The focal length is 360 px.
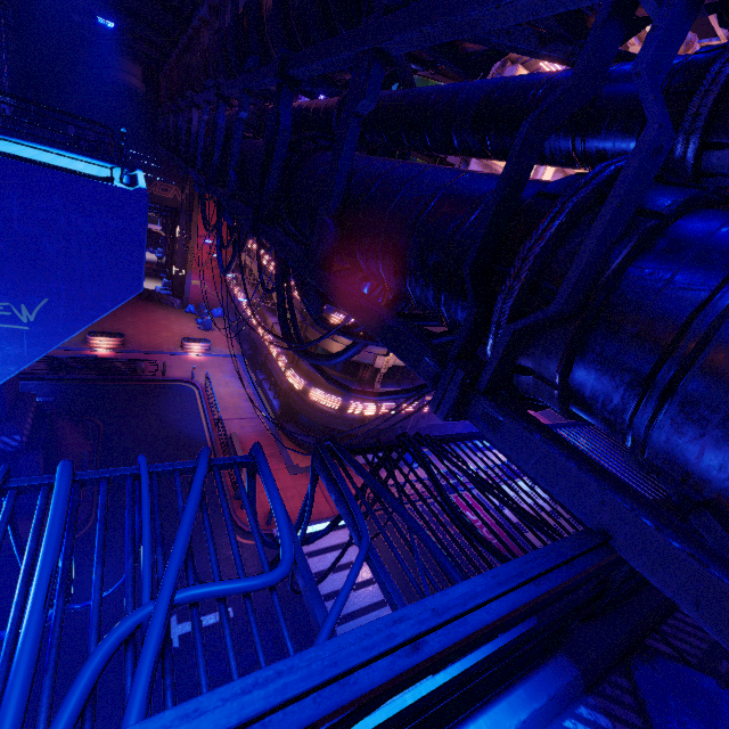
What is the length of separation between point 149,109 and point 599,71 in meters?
39.7

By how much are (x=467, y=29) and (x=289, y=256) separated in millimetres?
2863

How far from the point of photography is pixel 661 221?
1.74 metres

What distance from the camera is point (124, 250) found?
989 centimetres

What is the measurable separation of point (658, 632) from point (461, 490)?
75.2ft

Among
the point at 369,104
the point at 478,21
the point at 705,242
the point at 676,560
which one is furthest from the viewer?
the point at 369,104

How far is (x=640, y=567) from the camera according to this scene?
1.44 metres

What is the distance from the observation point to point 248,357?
3145 centimetres

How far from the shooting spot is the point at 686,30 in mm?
1505

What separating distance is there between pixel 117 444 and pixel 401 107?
21501 millimetres

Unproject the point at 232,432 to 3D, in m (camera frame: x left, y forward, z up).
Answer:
(7.72, 21.38, -3.97)

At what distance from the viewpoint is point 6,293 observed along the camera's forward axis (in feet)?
30.1

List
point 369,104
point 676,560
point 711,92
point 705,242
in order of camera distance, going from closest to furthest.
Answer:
point 676,560
point 705,242
point 711,92
point 369,104

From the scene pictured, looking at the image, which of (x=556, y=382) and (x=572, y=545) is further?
(x=556, y=382)

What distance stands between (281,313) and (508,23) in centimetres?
630

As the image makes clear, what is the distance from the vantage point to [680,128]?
2143 mm

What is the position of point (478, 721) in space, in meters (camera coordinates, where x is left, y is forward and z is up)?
(-0.60, 1.91, -1.87)

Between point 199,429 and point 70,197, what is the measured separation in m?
15.9

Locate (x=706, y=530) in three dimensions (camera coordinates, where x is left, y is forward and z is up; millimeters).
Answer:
(-2078, 2213, -1006)

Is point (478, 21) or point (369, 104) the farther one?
point (369, 104)

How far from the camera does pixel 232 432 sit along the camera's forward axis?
2138 centimetres

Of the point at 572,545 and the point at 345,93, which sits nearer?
the point at 572,545

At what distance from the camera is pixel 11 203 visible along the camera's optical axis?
8.43 m
